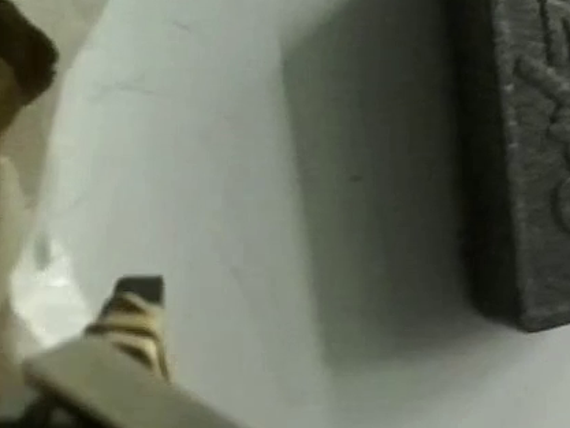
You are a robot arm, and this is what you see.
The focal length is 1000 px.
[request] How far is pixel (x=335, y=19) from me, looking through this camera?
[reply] 0.310 m
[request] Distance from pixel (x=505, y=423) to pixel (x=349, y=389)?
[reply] 0.059 m
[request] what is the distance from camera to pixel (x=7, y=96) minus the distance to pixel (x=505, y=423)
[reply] -0.095 m
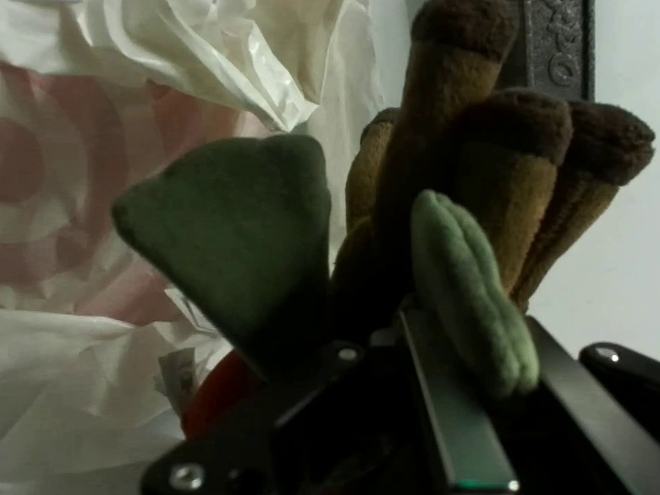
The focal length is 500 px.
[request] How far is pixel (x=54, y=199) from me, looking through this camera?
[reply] 0.275 m
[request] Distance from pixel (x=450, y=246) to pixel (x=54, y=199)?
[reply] 0.239 m
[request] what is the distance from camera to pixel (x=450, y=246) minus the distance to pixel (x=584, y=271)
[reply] -0.274 m
